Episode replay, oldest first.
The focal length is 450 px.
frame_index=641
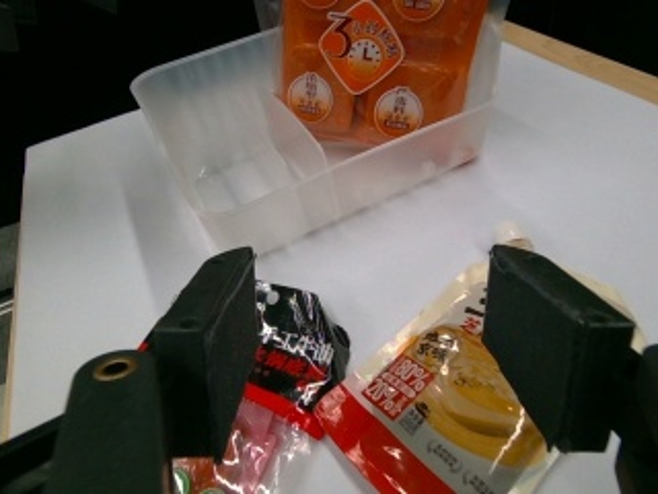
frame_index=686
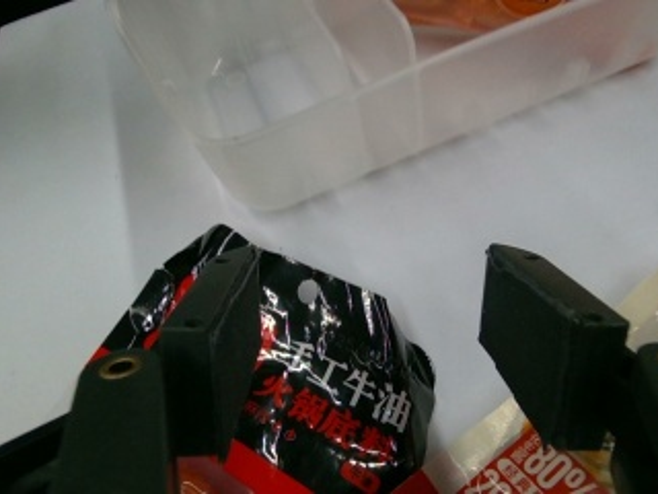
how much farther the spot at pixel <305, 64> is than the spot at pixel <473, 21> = 4.3 cm
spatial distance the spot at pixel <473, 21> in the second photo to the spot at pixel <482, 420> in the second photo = 17.9 cm
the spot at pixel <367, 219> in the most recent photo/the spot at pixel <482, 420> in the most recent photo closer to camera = The spot at pixel <482, 420> in the most recent photo
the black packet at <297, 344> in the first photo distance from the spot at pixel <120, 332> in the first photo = 12.2 cm
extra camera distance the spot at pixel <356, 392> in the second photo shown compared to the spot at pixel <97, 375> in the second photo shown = 6.8 cm
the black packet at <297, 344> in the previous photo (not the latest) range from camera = 23.4 cm
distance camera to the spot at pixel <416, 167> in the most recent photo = 19.6 cm
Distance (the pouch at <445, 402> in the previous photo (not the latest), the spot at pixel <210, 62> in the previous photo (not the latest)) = 28.8 cm
